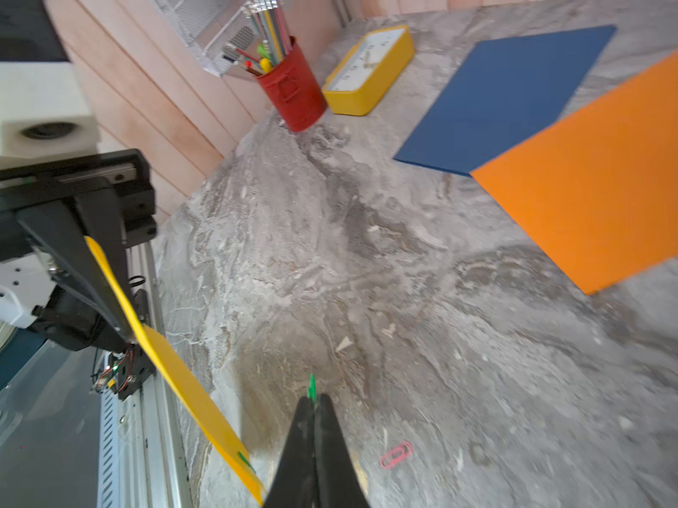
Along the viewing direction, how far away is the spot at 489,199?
about 30.2 cm
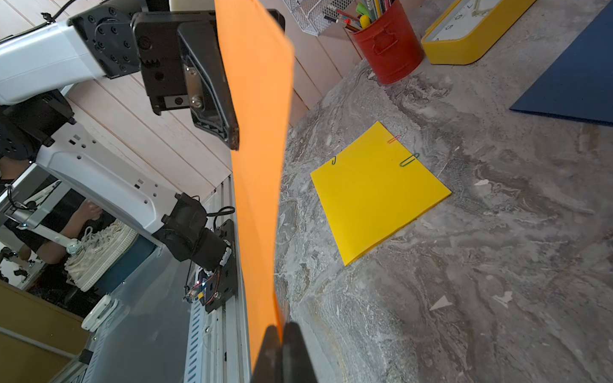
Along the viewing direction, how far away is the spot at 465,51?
about 43.9 cm
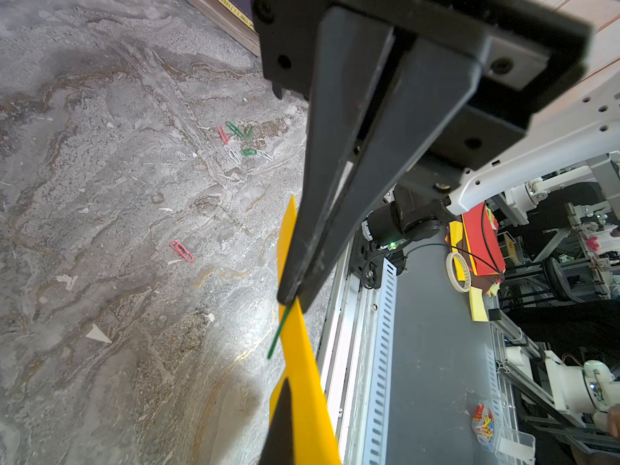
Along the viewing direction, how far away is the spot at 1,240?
about 18.5 cm
